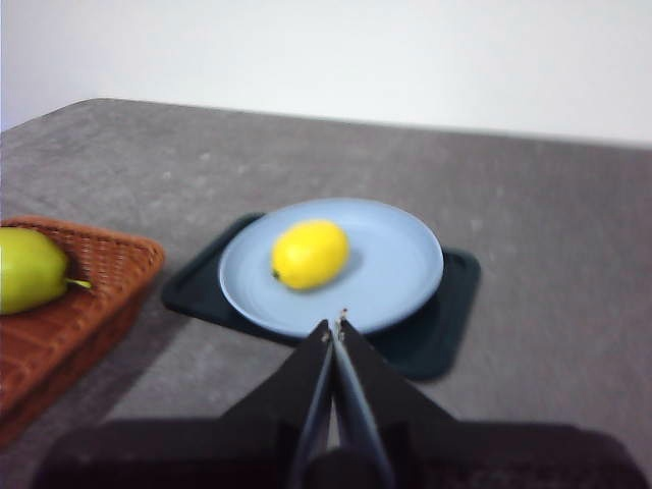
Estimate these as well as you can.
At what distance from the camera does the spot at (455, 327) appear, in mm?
Depth: 362 millimetres.

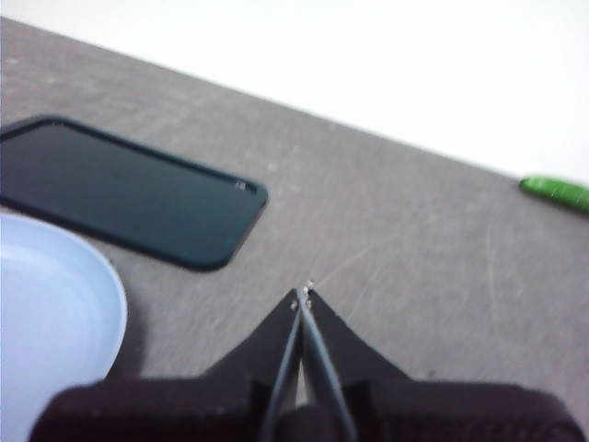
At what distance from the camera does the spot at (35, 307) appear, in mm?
Depth: 256 millimetres.

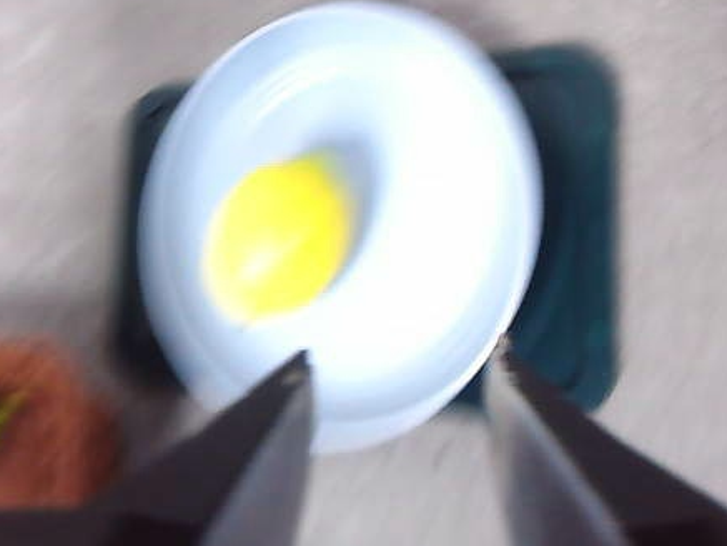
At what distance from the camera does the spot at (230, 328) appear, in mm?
Depth: 371 millimetres.

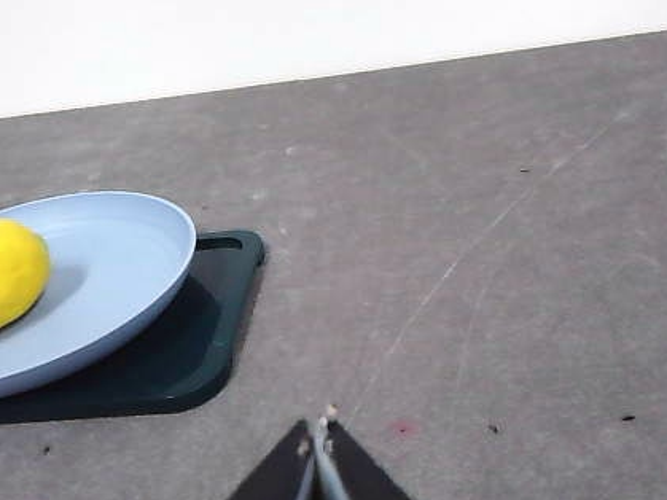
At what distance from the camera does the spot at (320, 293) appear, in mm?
Depth: 392 millimetres.

